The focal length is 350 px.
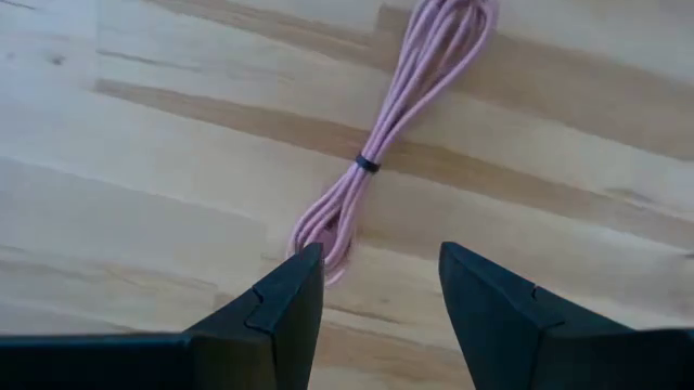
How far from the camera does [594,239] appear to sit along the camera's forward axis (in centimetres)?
19.4

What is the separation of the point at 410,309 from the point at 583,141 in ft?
0.42

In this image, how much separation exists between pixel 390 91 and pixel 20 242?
21.6 centimetres

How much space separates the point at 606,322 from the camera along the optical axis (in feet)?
0.20

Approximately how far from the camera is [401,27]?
0.15 m

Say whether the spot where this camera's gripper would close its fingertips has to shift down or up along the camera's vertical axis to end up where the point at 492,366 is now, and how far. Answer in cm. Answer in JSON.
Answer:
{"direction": "down", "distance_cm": 1.8}

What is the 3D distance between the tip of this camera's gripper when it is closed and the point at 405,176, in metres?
0.08

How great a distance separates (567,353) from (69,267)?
0.24m

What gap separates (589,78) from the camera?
16.3cm

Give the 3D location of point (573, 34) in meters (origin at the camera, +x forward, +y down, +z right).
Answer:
(0.157, -0.073, 0.099)

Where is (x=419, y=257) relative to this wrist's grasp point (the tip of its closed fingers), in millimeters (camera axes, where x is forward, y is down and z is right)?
(87, 16, 26)

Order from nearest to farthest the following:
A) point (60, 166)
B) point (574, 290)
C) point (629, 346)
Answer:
point (629, 346), point (60, 166), point (574, 290)

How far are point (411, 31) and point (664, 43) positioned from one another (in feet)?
0.39

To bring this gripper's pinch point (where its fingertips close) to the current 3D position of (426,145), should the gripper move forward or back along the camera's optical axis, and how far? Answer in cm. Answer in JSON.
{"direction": "forward", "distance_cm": 6.4}

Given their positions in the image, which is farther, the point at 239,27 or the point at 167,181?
the point at 167,181

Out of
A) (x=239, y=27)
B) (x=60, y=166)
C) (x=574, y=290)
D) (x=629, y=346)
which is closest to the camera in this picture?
(x=629, y=346)

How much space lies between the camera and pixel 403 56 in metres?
0.15

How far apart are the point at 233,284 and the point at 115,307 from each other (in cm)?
7.4

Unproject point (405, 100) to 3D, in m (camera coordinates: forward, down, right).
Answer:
(0.155, -0.042, 0.023)

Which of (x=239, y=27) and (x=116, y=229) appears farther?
(x=116, y=229)

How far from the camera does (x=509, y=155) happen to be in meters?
0.18

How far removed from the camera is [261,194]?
0.18 meters

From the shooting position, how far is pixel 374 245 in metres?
0.19

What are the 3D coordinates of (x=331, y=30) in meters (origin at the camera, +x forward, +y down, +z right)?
(0.156, -0.073, -0.010)

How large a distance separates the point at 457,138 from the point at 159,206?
0.16m

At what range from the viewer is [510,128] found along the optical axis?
171 millimetres

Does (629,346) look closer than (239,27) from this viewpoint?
Yes
